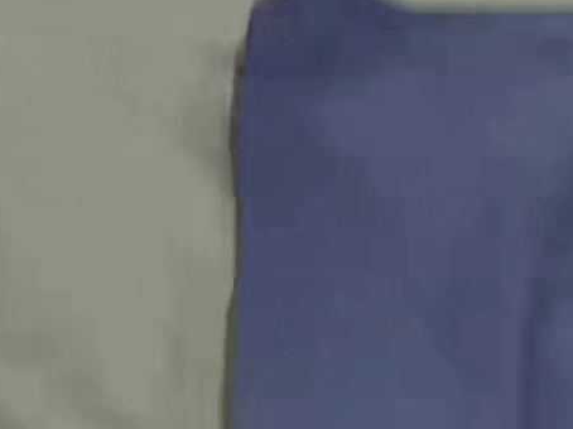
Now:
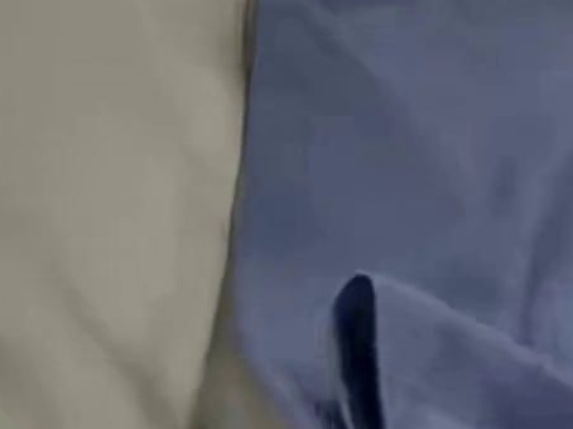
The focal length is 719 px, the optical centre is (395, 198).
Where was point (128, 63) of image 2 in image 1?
[128, 177]
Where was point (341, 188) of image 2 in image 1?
[337, 263]
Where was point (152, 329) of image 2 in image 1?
[169, 418]
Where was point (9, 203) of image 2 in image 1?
[29, 318]
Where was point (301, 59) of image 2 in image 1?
[289, 149]
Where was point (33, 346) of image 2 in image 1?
out of view
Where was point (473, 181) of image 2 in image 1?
[465, 236]
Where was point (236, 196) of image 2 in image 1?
[238, 284]
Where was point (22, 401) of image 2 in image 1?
out of view
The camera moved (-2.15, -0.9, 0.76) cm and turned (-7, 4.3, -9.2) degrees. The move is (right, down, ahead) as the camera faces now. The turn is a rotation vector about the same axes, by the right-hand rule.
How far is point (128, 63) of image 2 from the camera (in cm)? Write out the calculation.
Same point in image 1: (128, 177)
Lens distortion: too large to triangulate
Estimated depth ~ 26.0 cm
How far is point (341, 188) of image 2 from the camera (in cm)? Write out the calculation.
Same point in image 1: (337, 263)
Lens distortion: small
With the camera's turn undone = (337, 263) rotated by (7, -4.3, 9.2) degrees = (280, 161)
Parallax in x = 280 - 341 = -61 px
Pixels from centre = 280 - 395 = -115 px
Depth = (focal length * move right - pixels from centre * move ahead) / parallax = (719 * (-2.15) - (-115) * 0.76) / (-61) = (-1545.85 - (-87.4)) / (-61) = -1458.45 / (-61) = 23.9 cm
